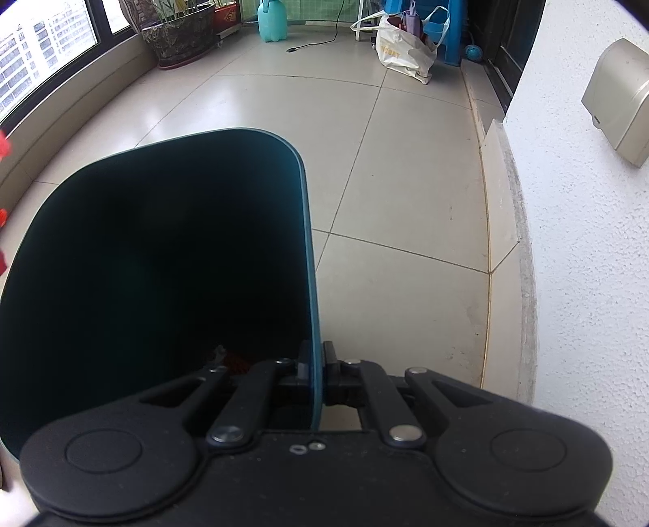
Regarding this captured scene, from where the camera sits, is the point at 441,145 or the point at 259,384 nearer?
the point at 259,384

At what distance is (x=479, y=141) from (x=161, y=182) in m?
0.708

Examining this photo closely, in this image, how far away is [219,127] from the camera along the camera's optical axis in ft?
2.076

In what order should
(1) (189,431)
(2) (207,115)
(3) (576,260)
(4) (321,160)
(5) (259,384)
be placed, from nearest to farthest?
(1) (189,431) → (5) (259,384) → (3) (576,260) → (4) (321,160) → (2) (207,115)

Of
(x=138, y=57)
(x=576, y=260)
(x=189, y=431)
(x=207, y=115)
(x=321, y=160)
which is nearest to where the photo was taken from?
(x=189, y=431)

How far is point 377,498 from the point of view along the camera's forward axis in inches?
1.59

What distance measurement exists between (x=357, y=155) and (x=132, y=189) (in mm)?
478

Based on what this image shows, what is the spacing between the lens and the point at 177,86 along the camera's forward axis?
778 mm

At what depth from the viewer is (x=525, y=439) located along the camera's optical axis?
0.163ft

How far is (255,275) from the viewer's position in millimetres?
289

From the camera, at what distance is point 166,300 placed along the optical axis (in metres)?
0.299

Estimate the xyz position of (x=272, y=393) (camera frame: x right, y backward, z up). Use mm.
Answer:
(-16, -83, -33)

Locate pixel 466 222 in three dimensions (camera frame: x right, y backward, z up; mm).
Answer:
(256, -503, 107)

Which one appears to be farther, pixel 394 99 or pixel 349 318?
pixel 394 99

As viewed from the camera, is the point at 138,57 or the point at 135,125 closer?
the point at 135,125

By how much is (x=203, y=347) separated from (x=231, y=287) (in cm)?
9.8

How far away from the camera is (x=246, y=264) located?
27.5 centimetres

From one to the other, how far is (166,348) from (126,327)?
0.076 metres

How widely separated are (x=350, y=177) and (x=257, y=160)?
0.396 m

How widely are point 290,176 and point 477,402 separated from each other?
0.154 m

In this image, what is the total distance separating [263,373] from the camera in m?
0.088

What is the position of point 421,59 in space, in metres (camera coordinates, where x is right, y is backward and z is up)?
(0.291, -0.707, 0.681)

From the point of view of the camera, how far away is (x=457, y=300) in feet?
1.423
